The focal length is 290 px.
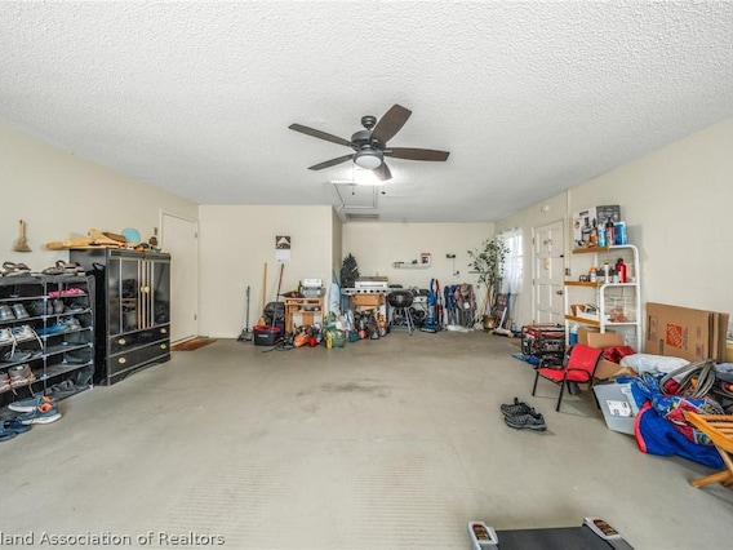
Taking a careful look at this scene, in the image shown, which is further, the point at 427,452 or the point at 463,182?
the point at 463,182

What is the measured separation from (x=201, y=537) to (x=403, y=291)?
523 cm

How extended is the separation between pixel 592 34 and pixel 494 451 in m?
2.65

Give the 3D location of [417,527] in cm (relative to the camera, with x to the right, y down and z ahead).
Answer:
(26, 129, 148)

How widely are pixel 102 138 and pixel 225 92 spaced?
5.85ft

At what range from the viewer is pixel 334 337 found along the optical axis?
198 inches

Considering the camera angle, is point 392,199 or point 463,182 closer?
point 463,182

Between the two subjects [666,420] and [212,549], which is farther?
[666,420]

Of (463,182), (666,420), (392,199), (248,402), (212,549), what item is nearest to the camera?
(212,549)

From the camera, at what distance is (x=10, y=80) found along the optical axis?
1992mm

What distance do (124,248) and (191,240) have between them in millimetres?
1986

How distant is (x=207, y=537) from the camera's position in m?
1.41

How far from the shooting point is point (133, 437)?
223 cm

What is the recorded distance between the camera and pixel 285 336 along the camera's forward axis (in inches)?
206

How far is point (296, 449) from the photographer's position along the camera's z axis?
209 centimetres

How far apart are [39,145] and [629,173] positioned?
643cm

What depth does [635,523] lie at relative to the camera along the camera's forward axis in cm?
151

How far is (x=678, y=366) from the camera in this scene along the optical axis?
2.50m

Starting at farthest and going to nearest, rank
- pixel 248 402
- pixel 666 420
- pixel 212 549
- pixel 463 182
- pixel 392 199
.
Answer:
pixel 392 199 > pixel 463 182 > pixel 248 402 > pixel 666 420 > pixel 212 549

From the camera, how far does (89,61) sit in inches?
70.9

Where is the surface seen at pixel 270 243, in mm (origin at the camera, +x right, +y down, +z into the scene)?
(-1897, -619, 5659)

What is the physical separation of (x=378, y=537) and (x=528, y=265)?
5633mm

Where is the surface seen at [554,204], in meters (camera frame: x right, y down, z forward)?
(3.19, -1.20, 4.99)
